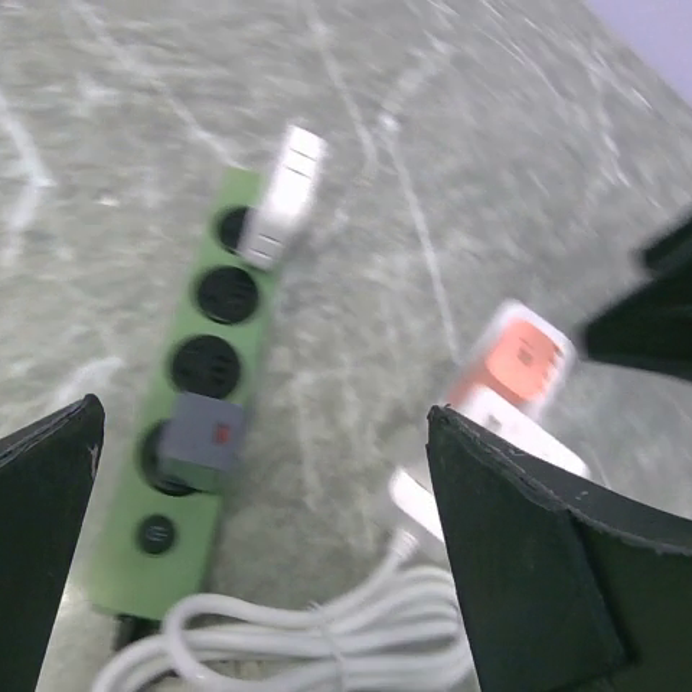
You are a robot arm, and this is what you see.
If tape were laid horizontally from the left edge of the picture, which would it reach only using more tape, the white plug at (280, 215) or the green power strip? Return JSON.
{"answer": "the white plug"}
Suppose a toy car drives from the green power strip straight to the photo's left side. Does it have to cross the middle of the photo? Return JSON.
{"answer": "no"}
